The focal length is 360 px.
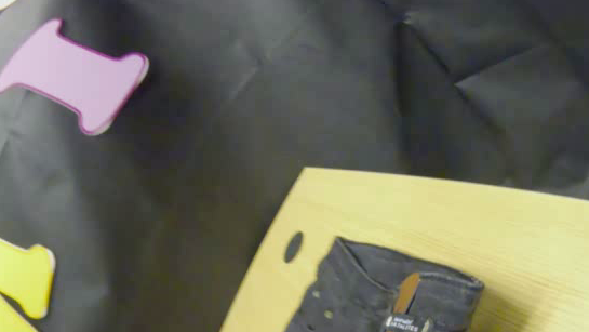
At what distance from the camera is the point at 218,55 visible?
0.625 metres

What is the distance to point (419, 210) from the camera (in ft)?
1.108

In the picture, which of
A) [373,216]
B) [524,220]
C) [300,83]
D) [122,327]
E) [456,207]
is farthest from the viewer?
[300,83]

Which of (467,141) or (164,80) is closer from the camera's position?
(164,80)

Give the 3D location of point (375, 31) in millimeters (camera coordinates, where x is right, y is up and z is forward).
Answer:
(145, 334, 687)

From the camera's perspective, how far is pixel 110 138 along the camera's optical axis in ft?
1.752

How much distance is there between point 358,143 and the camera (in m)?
0.695

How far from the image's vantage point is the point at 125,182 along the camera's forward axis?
0.546 m

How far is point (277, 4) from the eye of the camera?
2.100ft

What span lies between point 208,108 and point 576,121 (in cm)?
82.6

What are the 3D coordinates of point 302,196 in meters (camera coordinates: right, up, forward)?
(0.014, -0.062, 0.630)

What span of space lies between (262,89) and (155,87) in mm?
203

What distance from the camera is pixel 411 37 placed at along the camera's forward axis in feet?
2.339

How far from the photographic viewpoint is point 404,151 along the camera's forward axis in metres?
0.715

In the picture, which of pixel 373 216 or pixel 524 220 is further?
pixel 373 216

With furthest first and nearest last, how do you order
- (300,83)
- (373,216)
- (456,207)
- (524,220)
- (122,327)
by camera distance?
(300,83)
(122,327)
(373,216)
(456,207)
(524,220)

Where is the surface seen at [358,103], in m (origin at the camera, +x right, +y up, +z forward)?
(0.120, 0.146, 0.687)

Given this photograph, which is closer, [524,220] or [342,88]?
[524,220]

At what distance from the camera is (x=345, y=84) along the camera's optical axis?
0.682m

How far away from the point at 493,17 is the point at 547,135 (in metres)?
0.382

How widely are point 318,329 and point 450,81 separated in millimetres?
706

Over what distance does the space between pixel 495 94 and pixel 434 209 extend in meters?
0.592

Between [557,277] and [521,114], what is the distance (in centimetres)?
71.2
